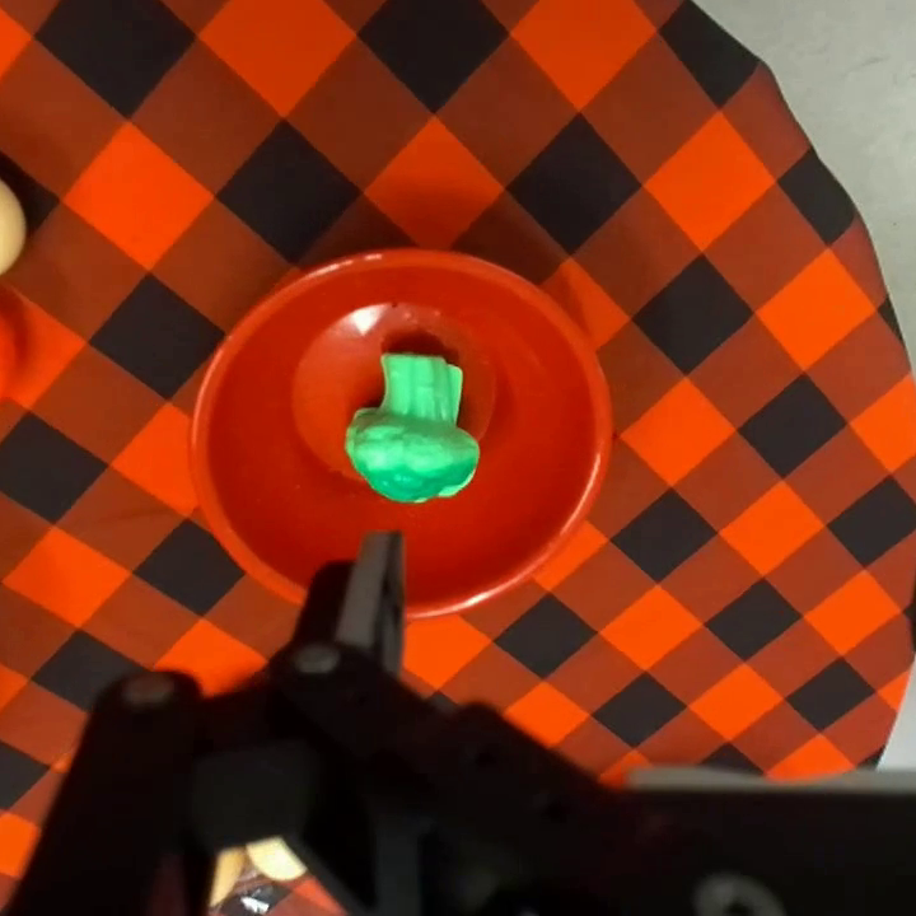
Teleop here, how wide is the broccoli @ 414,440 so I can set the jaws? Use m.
Roughly 0.046 metres.

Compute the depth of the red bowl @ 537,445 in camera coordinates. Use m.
0.402 metres.

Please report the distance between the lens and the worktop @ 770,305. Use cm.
I'd say 41.2 centimetres.

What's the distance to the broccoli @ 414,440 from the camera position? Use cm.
The camera is 36.6 centimetres from the broccoli @ 414,440.

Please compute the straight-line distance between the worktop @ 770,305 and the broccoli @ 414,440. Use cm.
It comes to 17.2 centimetres.

